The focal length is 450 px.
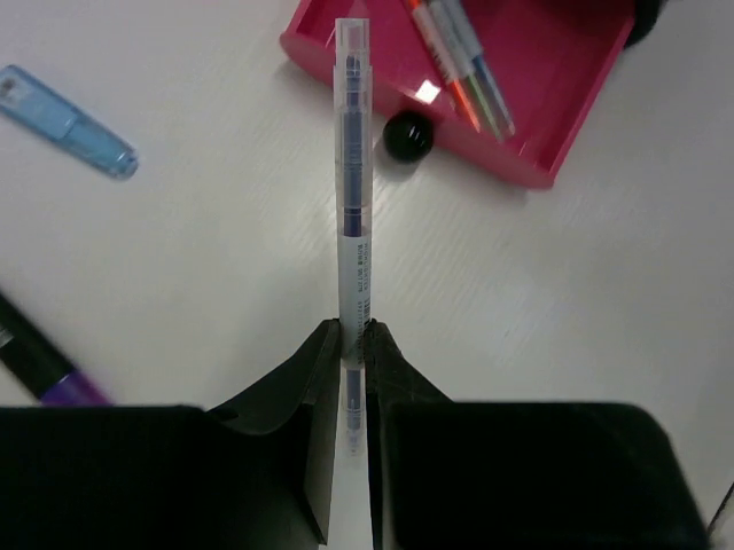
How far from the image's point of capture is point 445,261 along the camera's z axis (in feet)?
0.94

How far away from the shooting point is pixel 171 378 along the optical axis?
0.27m

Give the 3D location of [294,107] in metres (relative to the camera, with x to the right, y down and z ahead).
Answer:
(-0.048, -0.104, 0.276)

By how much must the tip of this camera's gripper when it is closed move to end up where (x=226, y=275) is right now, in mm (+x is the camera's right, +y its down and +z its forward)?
(-81, -18, 122)

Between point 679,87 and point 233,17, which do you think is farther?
point 679,87

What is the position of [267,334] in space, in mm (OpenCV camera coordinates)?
(-63, 36, 274)

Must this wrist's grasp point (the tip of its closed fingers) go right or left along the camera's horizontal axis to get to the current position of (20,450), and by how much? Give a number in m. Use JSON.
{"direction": "left", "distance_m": 0.018}

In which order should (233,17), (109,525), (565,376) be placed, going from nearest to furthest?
1. (109,525)
2. (233,17)
3. (565,376)

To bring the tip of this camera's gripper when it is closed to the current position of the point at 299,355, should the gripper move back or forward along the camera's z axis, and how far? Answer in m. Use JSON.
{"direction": "back", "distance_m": 0.039}

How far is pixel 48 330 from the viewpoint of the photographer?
0.26 metres

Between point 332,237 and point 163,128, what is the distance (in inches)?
4.70

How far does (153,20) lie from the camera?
0.27 metres

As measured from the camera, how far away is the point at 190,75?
26.9 centimetres

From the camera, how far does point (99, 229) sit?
26.3 centimetres

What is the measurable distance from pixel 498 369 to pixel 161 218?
0.23 metres

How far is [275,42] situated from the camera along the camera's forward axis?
0.901 ft

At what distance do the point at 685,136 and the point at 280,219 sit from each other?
282 millimetres

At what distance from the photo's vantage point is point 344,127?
0.11m

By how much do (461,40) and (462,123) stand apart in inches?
2.78

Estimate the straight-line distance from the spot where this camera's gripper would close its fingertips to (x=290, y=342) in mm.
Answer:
136

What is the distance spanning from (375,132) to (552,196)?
0.406ft

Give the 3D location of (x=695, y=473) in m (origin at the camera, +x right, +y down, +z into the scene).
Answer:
(0.224, 0.137, 0.308)

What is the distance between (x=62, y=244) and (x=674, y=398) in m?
0.41

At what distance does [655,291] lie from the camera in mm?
305

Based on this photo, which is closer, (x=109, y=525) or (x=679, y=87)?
(x=109, y=525)

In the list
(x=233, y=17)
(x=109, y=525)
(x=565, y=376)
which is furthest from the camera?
(x=565, y=376)

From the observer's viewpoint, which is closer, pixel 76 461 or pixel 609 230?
pixel 76 461
